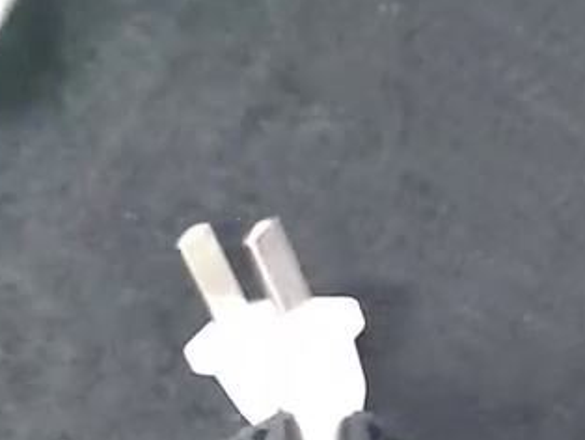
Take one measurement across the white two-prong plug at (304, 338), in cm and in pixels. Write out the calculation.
Physical size: about 2.3 cm
Edge pixels: (233, 404), (350, 297)
Size in pixels = sqrt((350 - 233)^2 + (404 - 297)^2) = 159 px
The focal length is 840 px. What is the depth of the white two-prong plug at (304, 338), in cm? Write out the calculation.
Depth = focal length * physical size / size in pixels = 840 * 2.3 / 159 = 12.2 cm
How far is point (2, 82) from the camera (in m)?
0.109
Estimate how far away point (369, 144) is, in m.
0.113
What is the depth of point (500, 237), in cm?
11.9
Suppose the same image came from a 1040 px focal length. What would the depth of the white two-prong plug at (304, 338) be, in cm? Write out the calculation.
Depth = focal length * physical size / size in pixels = 1040 * 2.3 / 159 = 15.0 cm
